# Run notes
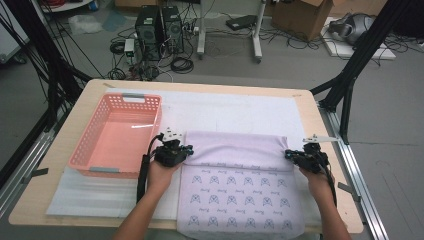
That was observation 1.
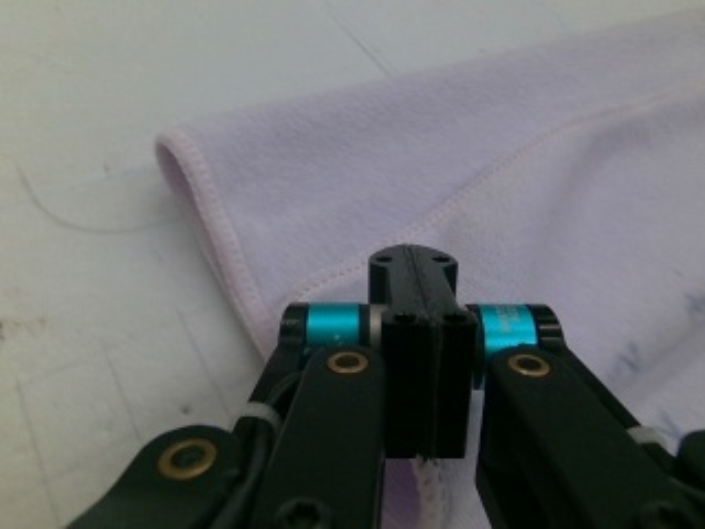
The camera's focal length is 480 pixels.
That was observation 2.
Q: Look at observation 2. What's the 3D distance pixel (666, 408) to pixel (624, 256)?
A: 6.0 cm
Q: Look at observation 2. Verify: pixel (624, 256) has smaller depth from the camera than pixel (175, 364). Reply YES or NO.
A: NO
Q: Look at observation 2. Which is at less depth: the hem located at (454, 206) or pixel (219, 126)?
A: Pixel (219, 126)
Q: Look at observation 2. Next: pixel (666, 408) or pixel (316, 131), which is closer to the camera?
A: Pixel (666, 408)
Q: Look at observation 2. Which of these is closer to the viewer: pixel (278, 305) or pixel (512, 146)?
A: Pixel (278, 305)
